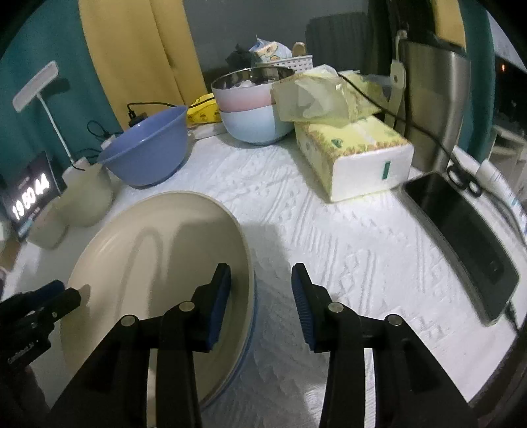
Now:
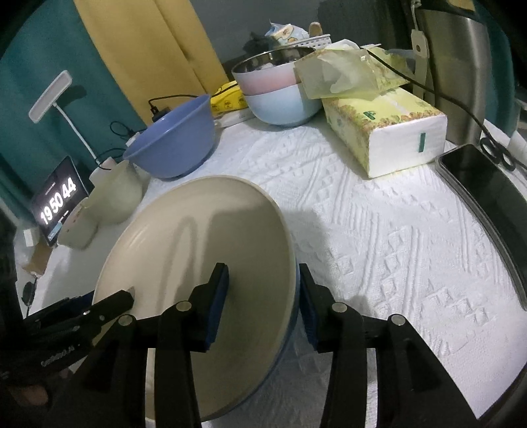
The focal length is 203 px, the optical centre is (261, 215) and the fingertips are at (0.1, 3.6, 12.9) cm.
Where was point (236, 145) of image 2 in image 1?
[208, 159]
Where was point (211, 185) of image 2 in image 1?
[179, 200]
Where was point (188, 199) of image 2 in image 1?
[157, 211]
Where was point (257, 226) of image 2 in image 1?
[221, 243]
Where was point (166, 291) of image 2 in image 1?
[124, 300]
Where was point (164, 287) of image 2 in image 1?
[123, 296]
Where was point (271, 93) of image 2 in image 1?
[246, 112]
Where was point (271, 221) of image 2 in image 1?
[233, 240]
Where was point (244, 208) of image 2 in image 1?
[209, 225]
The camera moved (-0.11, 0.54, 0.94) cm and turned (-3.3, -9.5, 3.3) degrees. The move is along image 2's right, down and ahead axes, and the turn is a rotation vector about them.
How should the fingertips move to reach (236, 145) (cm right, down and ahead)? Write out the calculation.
Same point in image 1: (208, 159)
Lens distortion: small
With the camera's turn undone = (208, 159) rotated by (3.3, 9.5, -3.3) degrees = (239, 150)
Disparity in y = 150 − 145 = 5 px, too small to triangulate
Depth by eye ≈ 29.1 cm
Right of the camera ≈ -3.6 cm
Down from the camera ≈ -10.5 cm
Offset = (right, down, depth) − fingertips = (-3.6, -10.5, 29.1) − (0.1, 3.6, 12.9) = (-3.7, -14.1, 16.2) cm
Between the fingers? no
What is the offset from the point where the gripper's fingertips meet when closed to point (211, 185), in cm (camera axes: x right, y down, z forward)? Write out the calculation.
Same point in image 1: (179, 200)
Lens distortion: small
With the camera's turn undone = (179, 200) rotated by (3.3, 9.5, -3.3) degrees = (215, 193)
Disparity in y = 193 − 185 = 8 px, too small to triangulate
Depth by eye ≈ 17.0 cm
Right of the camera = (x − centre x) × depth / focal length = (211 − 261) × 17.0 / 203 = -4.2 cm
Down from the camera = (y − centre y) × depth / focal length = (185 − 215) × 17.0 / 203 = -2.5 cm
Offset = (right, down, depth) − fingertips = (-4.2, -2.5, 17.0) − (0.1, 3.6, 12.9) = (-4.3, -6.1, 4.1) cm
Between the fingers? no
